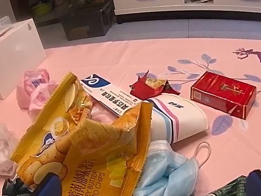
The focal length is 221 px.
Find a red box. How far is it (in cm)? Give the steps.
Location: (225, 94)
Edges: (192, 85), (252, 104)
Span in the image = √((252 − 192)² + (104 − 85)²) = 63 px
Actual span ≈ 9.6 cm
Depth = focal length × actual span / span in the image = 221 × 9.6 / 63 = 33.7 cm
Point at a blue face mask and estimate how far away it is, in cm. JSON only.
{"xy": [165, 182], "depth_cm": 18.8}
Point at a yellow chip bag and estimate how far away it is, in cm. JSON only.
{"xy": [87, 157], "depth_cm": 18.9}
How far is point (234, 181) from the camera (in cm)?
18.6
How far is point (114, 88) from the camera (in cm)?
35.7
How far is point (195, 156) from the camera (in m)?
0.27
